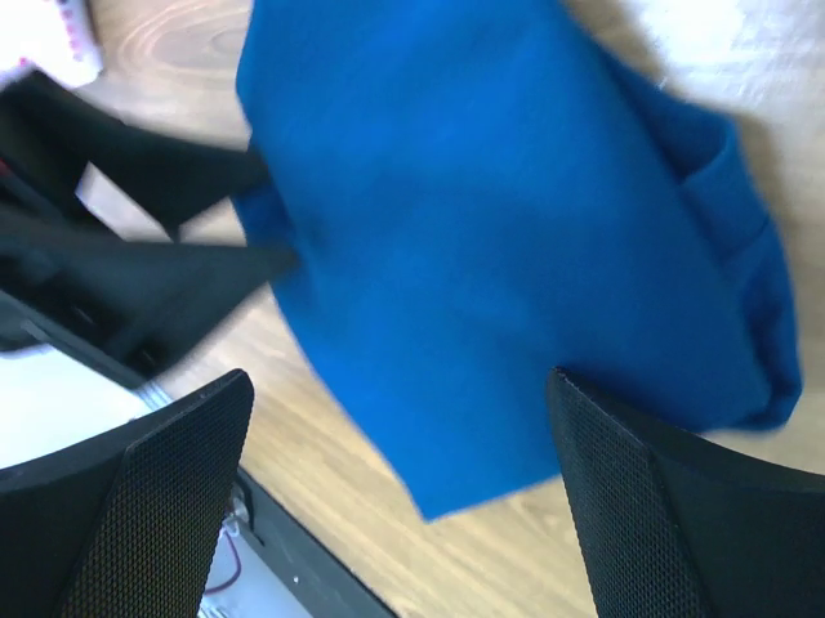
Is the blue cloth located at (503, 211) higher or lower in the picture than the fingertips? Higher
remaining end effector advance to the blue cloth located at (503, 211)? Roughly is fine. 5 centimetres
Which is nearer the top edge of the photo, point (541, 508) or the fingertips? The fingertips
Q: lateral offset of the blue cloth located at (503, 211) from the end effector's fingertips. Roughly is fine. Right by 3 centimetres
